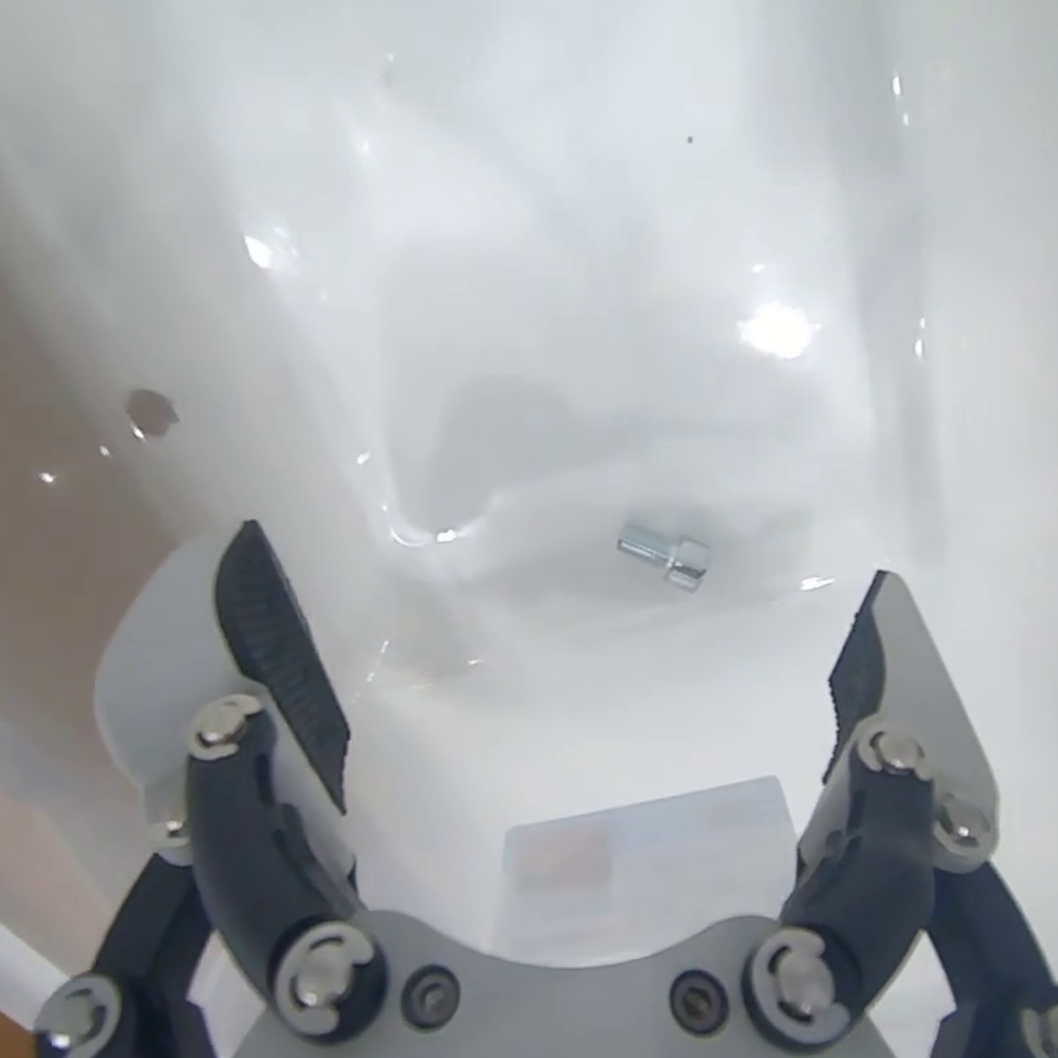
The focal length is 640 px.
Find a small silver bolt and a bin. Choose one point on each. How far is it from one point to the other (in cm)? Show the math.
Small silver bolt: at (664, 555), depth ≈ 16.2 cm
Bin: at (891, 249), depth ≈ 12.5 cm
Offset in the image plane ≈ 7.2 cm
Depth offset = 16.2 - 12.5 = 3.7 cm
Total distance = sqrt(offset in the image plane^2 + depth offset^2) = sqrt(7.2^2 + 3.7^2) = 8.1 cm
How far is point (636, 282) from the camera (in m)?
0.132
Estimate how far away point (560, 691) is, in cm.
19.1
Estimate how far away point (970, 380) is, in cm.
13.7
